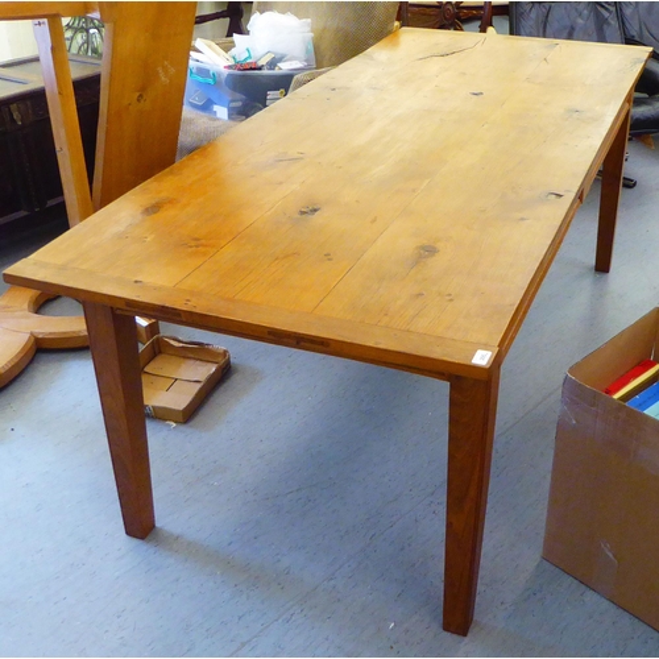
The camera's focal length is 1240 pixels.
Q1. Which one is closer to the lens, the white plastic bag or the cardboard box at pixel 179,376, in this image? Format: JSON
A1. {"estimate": "cardboard box"}

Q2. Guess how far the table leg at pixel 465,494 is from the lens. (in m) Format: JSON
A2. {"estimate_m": 3.03}

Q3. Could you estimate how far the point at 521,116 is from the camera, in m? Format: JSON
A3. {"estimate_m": 3.91}

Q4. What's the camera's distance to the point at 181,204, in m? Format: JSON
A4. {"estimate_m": 3.39}

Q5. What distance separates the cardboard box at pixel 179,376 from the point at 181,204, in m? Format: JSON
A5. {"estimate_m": 0.82}

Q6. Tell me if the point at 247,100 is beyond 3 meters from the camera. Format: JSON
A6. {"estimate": true}

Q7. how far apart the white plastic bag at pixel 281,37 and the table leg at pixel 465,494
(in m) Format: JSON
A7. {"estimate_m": 2.56}

